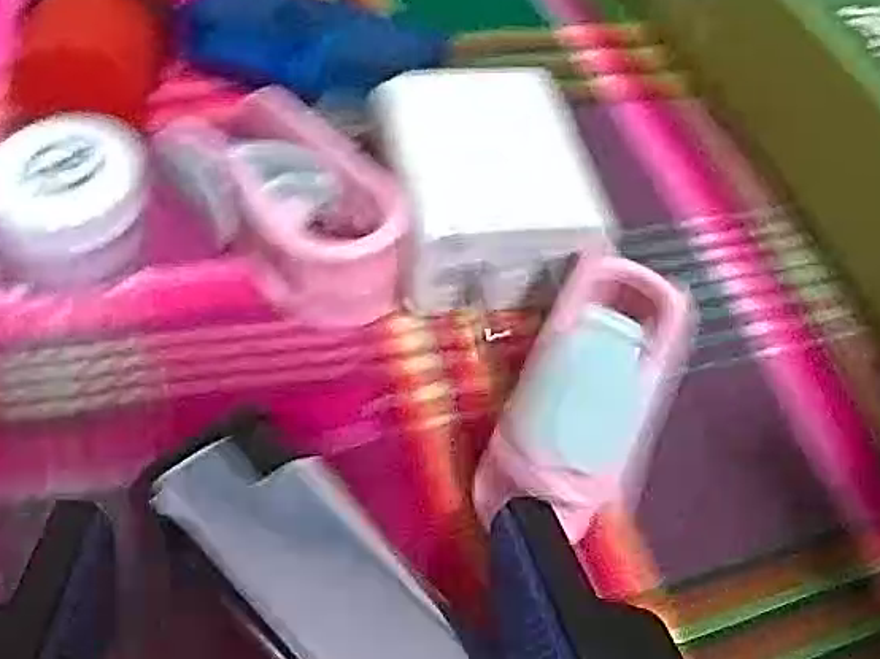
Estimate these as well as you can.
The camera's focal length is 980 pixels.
gripper aperture needed for the pink clip at (318, 219)? Answer in a sentence.
My estimate is 0.025 m.
In this image, which is closer: the pink clip at (318, 219) or the box at (874, 5)? Tell me briefly.
The pink clip, I think.
Next, the distance between the pink clip at (318, 219) and the box at (874, 5). Tell me briefly.
roughly 0.186 m
